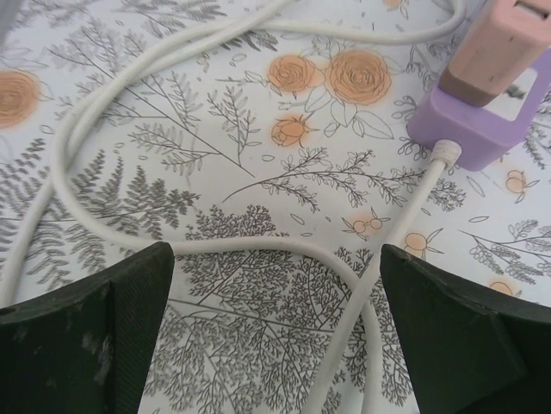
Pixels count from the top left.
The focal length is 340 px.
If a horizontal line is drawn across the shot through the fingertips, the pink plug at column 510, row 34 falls above it.
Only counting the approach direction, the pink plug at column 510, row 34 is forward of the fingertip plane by 0.050m.
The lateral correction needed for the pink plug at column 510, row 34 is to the right.
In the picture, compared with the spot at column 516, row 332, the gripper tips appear higher.
